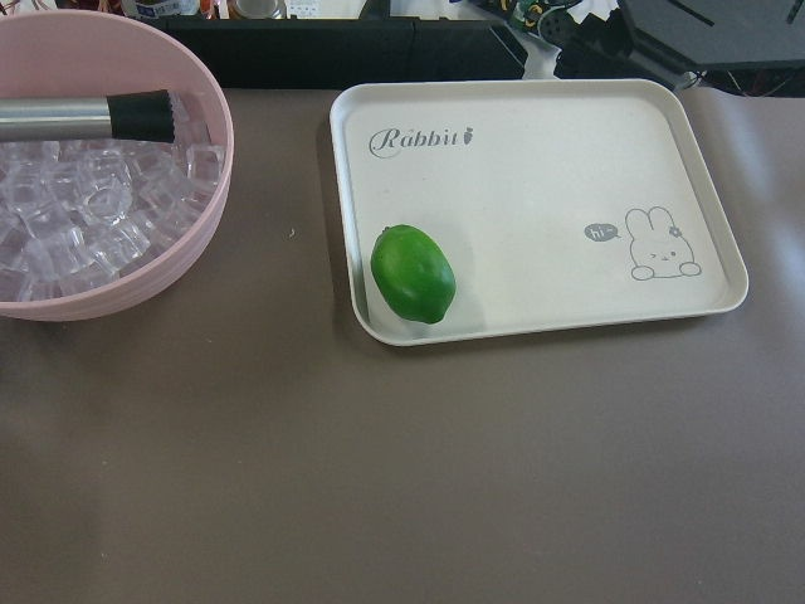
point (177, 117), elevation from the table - 67 millimeters
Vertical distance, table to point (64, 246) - 72 millimeters
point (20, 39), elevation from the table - 85 millimeters
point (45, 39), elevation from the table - 83 millimeters
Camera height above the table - 383 millimeters
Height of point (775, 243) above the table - 0 millimeters
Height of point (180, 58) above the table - 91 millimeters
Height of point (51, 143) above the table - 65 millimeters
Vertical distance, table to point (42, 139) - 77 millimeters
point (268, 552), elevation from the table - 0 millimeters
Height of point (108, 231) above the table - 70 millimeters
